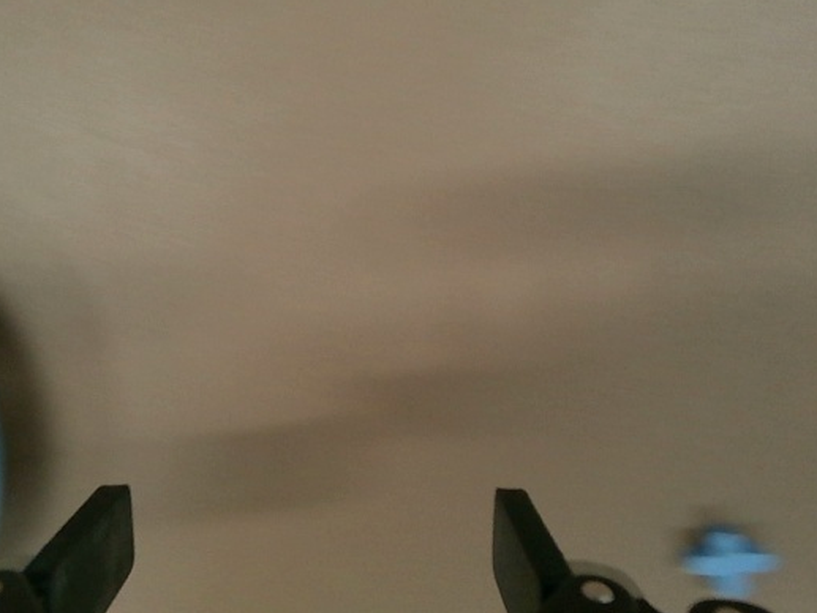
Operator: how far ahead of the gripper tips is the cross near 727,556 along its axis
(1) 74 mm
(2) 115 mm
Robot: 1
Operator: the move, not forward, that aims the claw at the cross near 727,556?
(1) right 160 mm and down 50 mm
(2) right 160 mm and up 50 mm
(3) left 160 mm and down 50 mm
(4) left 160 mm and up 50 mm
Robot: 1
